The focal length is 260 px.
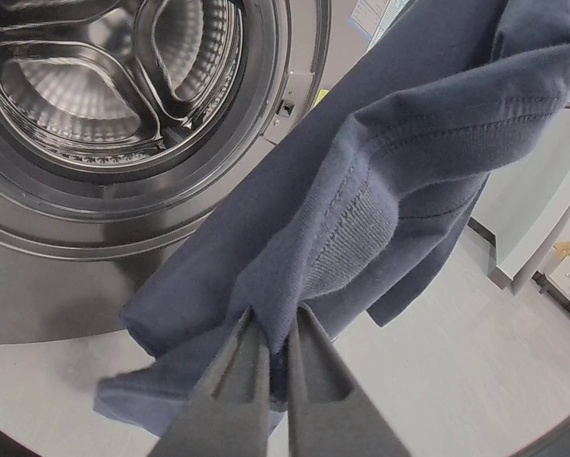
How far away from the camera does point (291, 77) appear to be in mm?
270

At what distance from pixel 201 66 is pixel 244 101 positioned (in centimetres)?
31.4

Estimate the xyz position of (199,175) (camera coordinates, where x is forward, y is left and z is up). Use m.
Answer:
(0.296, 0.104, 0.062)

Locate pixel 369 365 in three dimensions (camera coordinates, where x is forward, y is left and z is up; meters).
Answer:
(0.624, -0.212, -0.353)

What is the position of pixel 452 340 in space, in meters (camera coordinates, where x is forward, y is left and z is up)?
(0.830, -0.596, -0.430)

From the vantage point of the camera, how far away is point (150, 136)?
0.489 m

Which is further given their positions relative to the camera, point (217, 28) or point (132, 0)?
point (217, 28)

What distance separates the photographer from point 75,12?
234 mm

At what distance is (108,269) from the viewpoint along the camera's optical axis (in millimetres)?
305

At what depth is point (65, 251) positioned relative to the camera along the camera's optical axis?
249 mm

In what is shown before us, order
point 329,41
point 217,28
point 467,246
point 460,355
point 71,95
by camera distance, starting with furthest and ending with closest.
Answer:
point 467,246 → point 460,355 → point 217,28 → point 71,95 → point 329,41

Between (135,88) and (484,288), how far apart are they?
5.855 ft

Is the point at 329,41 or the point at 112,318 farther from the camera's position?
the point at 112,318

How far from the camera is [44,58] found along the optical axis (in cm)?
26.0

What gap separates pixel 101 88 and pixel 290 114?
0.374m

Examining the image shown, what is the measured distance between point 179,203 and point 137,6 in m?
0.356

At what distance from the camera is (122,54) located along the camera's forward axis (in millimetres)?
337

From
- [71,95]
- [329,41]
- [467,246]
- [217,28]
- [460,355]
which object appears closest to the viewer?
[329,41]

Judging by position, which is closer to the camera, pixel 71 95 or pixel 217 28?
pixel 71 95

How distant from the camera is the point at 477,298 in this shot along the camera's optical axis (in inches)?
45.60

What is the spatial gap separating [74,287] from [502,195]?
2.779 metres

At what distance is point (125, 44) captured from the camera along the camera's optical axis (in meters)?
0.328
